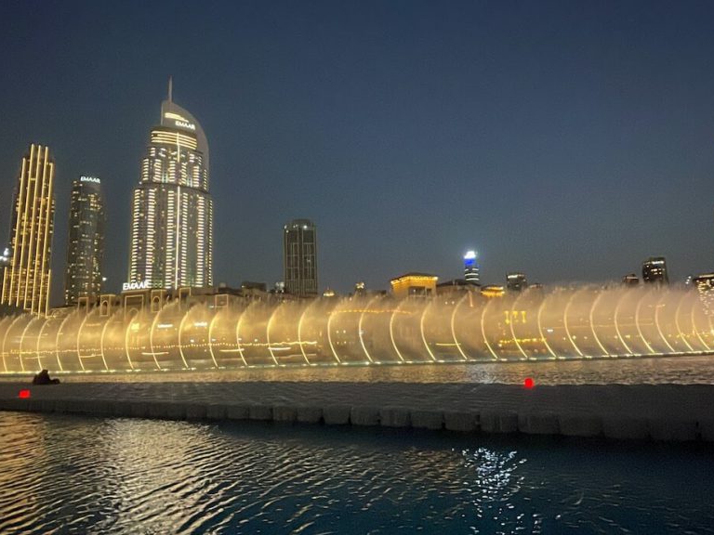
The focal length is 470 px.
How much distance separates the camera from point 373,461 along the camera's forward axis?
9.62 meters

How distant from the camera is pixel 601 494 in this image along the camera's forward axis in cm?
765

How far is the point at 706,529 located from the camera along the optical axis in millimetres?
6321

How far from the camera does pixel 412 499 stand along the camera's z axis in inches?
290

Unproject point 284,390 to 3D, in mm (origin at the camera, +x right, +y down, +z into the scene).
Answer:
(-2921, 4888, 18440)

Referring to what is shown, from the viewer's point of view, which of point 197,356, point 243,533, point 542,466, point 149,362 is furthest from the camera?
point 197,356

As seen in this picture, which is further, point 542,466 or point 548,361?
point 548,361

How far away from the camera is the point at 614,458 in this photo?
31.5ft

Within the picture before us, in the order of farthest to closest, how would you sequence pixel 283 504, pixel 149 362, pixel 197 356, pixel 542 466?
pixel 197 356, pixel 149 362, pixel 542 466, pixel 283 504

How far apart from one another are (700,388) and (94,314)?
70.2 metres

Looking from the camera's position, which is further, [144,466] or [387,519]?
[144,466]

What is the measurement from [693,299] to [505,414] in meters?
48.3

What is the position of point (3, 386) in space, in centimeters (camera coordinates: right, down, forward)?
(-1814, 615, 2285)

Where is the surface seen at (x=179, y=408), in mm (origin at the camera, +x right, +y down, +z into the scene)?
(-5882, 4676, 15184)

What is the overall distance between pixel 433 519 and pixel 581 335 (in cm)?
4606

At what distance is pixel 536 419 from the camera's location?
11.4 metres

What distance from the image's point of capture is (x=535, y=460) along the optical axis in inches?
377

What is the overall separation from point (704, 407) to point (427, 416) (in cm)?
642

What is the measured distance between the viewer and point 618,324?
47.8 meters

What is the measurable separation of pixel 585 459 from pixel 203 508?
7.27 m

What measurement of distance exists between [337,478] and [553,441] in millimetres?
5326

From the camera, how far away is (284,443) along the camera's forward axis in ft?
37.0
